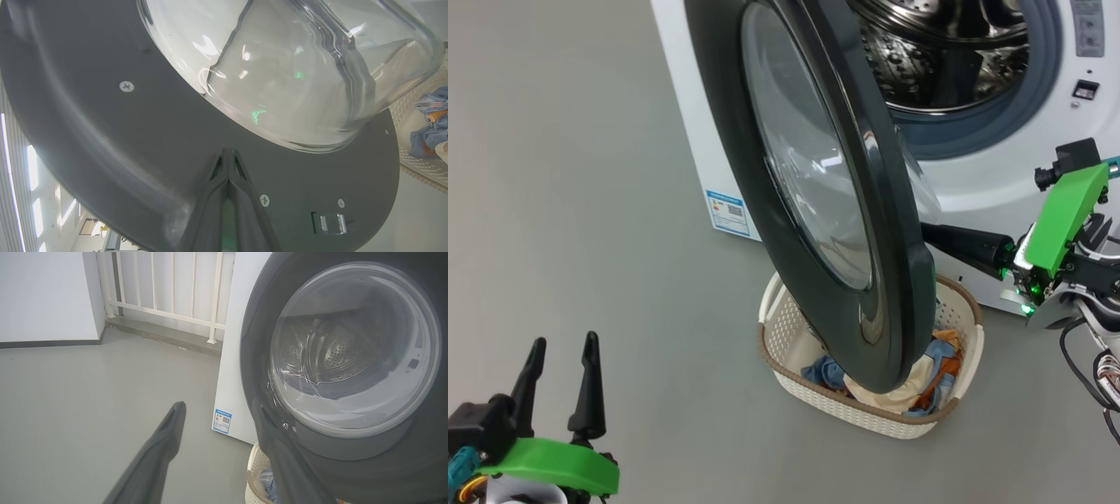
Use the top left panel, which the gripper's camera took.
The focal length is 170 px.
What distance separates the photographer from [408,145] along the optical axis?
1.287 ft
